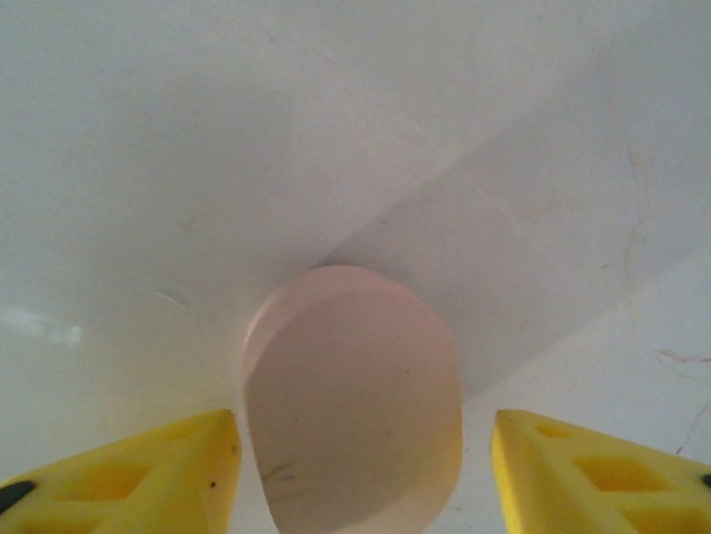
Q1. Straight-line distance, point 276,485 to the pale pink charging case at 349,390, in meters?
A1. 0.021 m

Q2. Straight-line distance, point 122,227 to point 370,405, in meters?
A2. 0.056 m

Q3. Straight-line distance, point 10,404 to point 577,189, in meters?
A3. 0.135 m

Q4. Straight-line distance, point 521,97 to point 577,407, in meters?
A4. 0.093 m

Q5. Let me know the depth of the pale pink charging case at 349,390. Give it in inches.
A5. 2.9 in

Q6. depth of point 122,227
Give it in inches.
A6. 3.3 in

